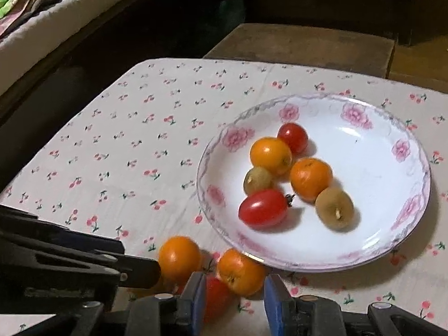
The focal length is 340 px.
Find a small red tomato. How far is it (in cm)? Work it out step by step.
Location: (292, 133)
Endpoints: (282, 125), (305, 148)
Span in the image = √((305 − 282)² + (148 − 125)²) = 33 px
Physical span ≈ 2.8 cm
Depth = focal length × physical span ÷ span in the image = 340 × 2.8 ÷ 33 = 28.8 cm
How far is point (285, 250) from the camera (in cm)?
23.8
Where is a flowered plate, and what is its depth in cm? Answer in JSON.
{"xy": [377, 160], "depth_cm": 27.1}
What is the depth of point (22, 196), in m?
0.348
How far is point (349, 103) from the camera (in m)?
0.292
